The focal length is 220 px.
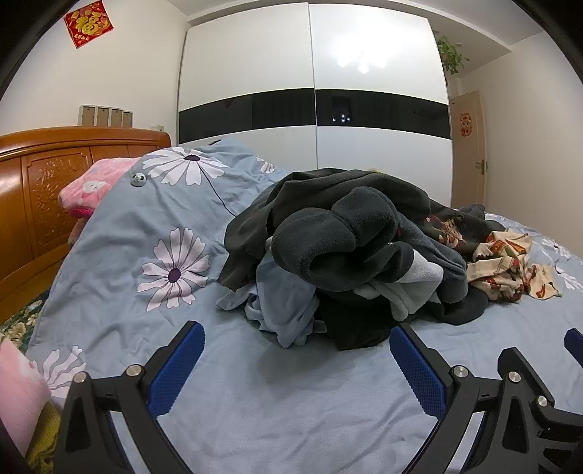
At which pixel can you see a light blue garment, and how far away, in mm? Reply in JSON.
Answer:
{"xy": [287, 310], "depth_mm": 249}

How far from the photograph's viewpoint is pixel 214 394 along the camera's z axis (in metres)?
0.177

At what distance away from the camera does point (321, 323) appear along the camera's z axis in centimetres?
25.3

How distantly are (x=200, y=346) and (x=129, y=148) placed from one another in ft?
4.160

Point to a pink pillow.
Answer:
[91,186]

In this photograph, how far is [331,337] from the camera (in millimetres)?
243

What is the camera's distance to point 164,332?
9.63 inches

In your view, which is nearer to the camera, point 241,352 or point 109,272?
point 241,352

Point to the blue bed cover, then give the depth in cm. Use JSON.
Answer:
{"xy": [291, 401], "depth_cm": 17.6}

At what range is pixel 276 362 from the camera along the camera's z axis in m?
0.221

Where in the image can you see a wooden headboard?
[39,190]

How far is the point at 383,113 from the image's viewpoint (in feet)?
3.936

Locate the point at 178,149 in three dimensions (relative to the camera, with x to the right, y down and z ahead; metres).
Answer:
(-0.281, -0.249, 0.449)

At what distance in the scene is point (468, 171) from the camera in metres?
2.026

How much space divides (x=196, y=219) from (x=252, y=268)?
0.612 feet

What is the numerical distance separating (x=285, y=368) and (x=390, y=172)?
145.8 centimetres

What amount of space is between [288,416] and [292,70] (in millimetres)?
1719

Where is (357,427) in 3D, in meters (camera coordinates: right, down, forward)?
(0.053, 0.148, 0.142)

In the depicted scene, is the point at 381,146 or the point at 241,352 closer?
the point at 241,352

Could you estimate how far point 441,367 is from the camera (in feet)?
0.211

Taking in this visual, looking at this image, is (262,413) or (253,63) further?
(253,63)
